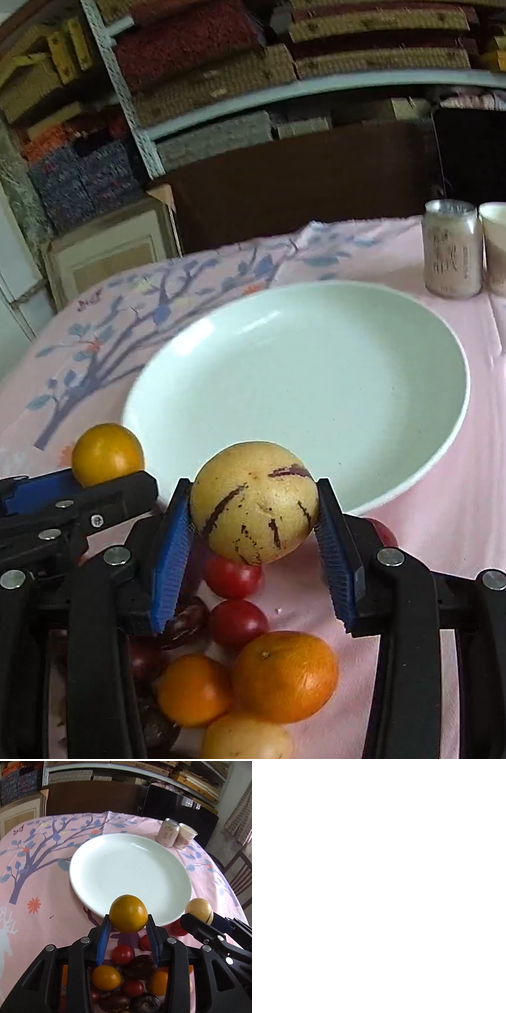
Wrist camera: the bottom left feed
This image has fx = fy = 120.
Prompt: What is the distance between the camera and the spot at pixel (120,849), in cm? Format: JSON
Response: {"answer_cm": 29.6}

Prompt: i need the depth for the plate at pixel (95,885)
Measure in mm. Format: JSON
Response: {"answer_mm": 216}

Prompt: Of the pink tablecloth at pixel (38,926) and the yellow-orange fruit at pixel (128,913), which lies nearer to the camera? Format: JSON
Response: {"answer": "yellow-orange fruit"}

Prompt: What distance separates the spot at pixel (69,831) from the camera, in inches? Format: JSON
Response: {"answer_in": 12.9}

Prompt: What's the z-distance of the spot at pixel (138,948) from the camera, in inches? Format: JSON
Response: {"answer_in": 6.6}

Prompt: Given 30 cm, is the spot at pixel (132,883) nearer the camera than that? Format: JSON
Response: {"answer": true}

